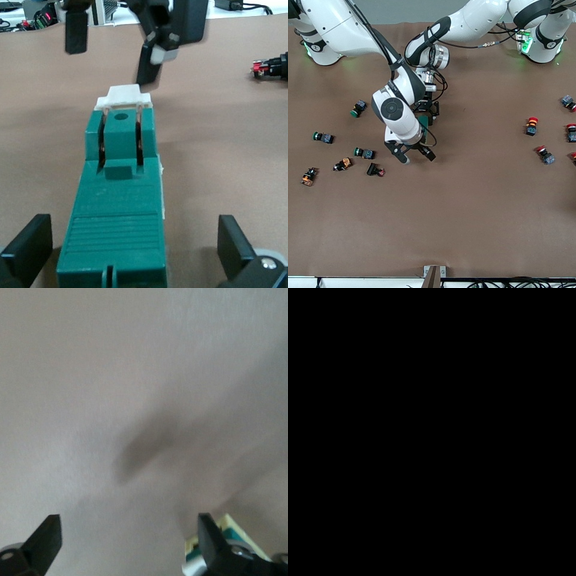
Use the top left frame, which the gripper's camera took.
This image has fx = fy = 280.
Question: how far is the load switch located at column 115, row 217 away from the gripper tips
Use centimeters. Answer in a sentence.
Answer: The separation between the fingertips and the load switch located at column 115, row 217 measures 4.2 centimeters.

